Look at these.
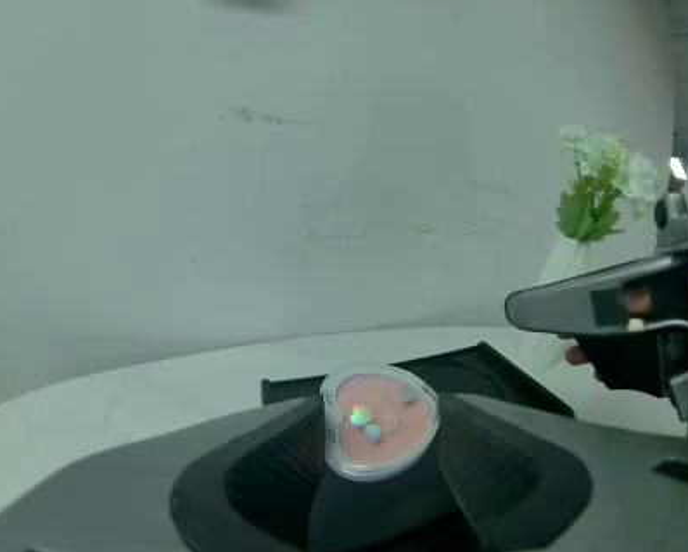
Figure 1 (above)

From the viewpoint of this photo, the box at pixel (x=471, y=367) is 25.1 cm away.
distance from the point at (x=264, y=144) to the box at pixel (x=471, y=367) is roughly 36.3 cm
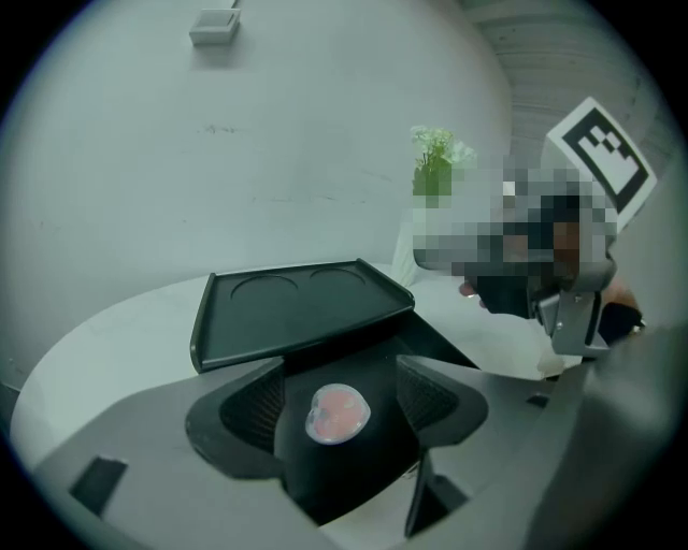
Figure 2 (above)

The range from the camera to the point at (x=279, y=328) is 14.9 cm.
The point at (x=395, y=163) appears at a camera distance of 43.4 cm.
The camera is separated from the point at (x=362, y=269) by 28.1 cm.
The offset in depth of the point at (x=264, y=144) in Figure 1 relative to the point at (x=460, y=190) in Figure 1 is -9.4 cm.
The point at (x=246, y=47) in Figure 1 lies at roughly 25.7 cm from the camera.
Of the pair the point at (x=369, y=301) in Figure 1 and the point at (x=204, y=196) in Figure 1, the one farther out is the point at (x=369, y=301) in Figure 1.
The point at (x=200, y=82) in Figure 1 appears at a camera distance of 26.0 cm.
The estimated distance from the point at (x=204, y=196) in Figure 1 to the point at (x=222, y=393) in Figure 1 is 24.4 cm.
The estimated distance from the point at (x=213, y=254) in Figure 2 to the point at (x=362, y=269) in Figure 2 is 34.2 cm.
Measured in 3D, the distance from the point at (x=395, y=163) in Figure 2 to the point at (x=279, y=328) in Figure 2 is 54.4 cm.
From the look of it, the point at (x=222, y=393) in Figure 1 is 29.2 cm from the camera.
